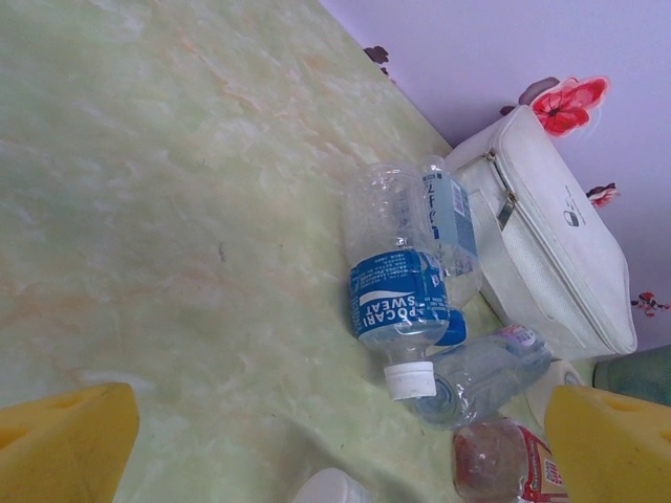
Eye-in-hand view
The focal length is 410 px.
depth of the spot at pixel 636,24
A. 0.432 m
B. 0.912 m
A
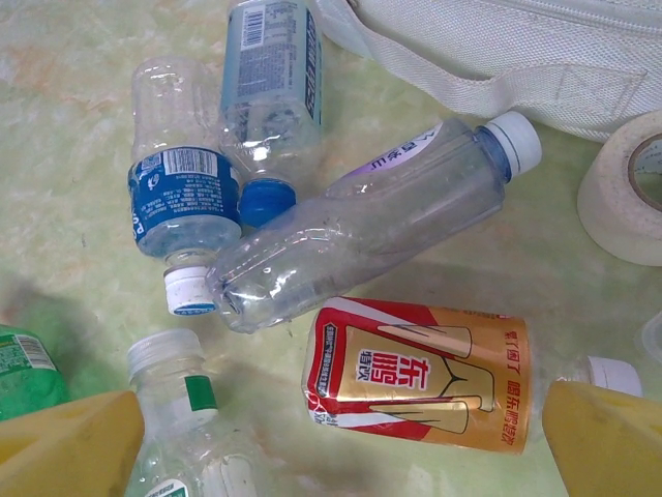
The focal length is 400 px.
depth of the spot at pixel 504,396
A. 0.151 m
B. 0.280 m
A
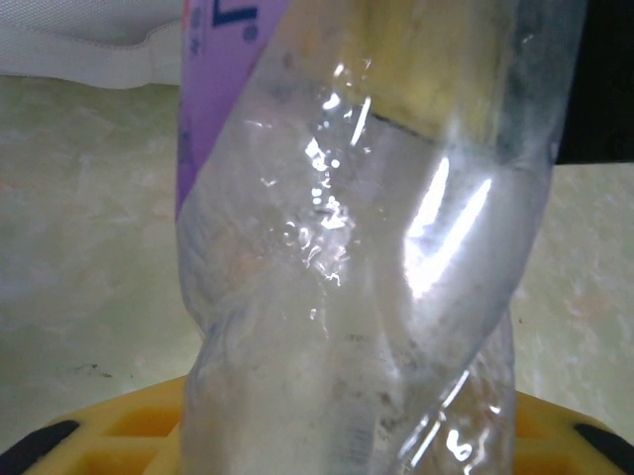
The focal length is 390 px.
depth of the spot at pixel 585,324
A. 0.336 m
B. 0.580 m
A
